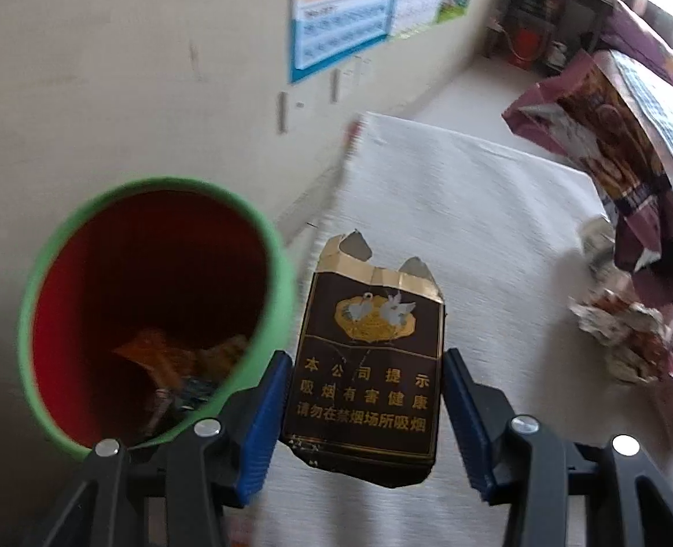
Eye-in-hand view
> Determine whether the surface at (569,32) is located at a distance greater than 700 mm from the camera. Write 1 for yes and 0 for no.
1
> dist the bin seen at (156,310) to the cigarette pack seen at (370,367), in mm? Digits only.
347
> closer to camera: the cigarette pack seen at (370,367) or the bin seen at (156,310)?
cigarette pack
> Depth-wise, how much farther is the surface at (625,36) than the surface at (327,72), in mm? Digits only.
506
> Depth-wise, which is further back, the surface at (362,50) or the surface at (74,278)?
surface at (362,50)
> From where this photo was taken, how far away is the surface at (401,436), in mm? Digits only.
100
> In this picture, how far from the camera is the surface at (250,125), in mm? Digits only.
537
